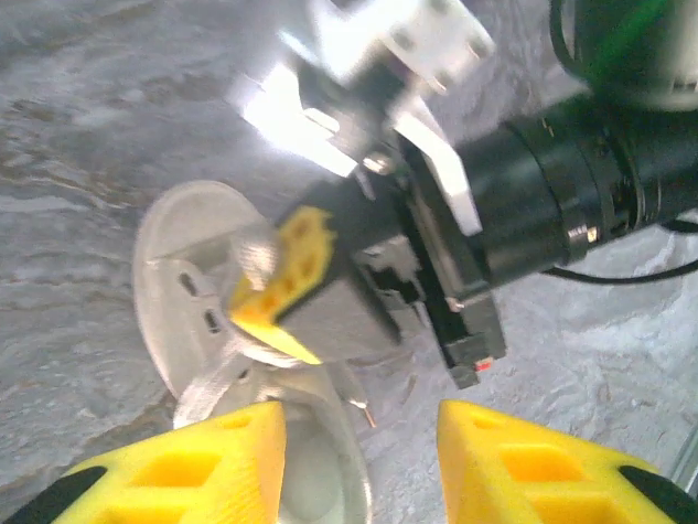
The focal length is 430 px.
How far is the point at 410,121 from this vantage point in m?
0.11

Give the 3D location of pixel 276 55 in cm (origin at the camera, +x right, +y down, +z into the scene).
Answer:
(-1.6, -4.5, 9.5)

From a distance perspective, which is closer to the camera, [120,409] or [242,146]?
[120,409]

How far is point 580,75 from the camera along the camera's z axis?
0.13 metres

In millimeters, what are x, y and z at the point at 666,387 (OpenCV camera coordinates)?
(283, 112, 378)

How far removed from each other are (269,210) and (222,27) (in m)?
0.19

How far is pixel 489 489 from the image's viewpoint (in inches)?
2.29

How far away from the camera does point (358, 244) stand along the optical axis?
0.14 metres

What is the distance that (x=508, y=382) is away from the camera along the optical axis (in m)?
0.34

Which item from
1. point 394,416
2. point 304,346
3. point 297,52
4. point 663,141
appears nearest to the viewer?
point 297,52

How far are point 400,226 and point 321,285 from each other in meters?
0.03

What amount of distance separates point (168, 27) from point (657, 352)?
0.53 m

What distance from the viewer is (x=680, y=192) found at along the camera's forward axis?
0.462ft

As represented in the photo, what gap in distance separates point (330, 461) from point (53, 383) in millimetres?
178

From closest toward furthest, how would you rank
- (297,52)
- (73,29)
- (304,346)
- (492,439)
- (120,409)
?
(492,439) < (297,52) < (304,346) < (120,409) < (73,29)

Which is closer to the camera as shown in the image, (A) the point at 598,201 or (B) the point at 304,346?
(A) the point at 598,201

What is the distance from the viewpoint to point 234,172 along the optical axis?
0.34m

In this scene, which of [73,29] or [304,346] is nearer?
[304,346]

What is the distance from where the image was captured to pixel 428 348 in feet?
1.10

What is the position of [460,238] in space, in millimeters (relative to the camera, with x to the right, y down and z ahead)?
(33, -7, 129)

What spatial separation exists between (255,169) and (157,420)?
7.71 inches

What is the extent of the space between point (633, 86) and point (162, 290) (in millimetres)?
241

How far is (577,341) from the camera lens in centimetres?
37.1
